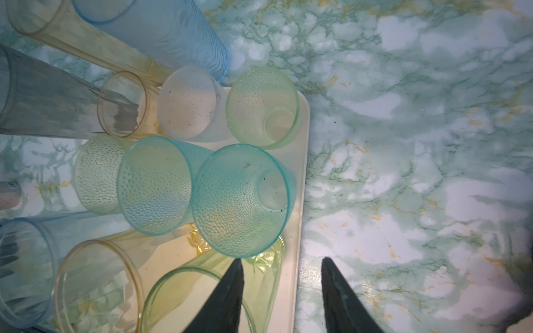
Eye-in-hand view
The fingertips will meet the teal tumbler at pixel (161, 162) after a gripper-frame move of 9.9 centimeters to the left, 1.5 centimeters up and 8.0 centimeters forward.
The fingertips will meet the pale blue tumbler at pixel (165, 28) after a gripper-frame move of 10.2 centimeters to the left, 11.2 centimeters up and 14.0 centimeters forward.
The fingertips will meet the cup at pixel (243, 197) after a gripper-frame move of 2.7 centimeters to the left, 0.2 centimeters up and 5.2 centimeters forward.
